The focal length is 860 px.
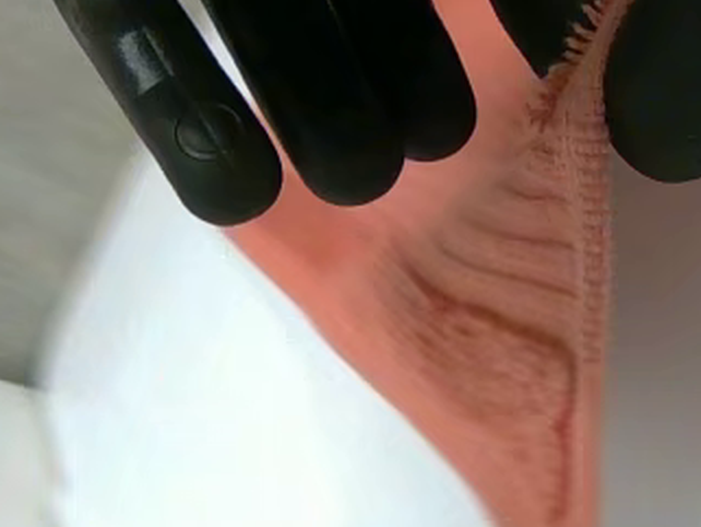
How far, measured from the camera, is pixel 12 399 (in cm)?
62.4

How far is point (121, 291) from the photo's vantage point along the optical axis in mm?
539

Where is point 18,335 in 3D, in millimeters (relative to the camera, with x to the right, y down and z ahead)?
(-237, 51, 649)

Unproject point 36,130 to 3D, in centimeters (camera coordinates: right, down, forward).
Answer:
(-20.5, -8.9, 58.4)

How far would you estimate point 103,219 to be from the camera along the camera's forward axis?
0.623 m

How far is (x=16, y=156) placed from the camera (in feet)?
1.927

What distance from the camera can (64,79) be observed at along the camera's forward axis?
573 mm

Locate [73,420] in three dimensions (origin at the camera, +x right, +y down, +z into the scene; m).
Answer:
(-0.170, 0.097, 0.557)

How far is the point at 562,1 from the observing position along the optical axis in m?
0.131

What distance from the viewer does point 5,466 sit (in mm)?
559

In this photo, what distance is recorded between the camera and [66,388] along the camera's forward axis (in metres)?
0.579

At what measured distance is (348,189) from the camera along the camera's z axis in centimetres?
12.6
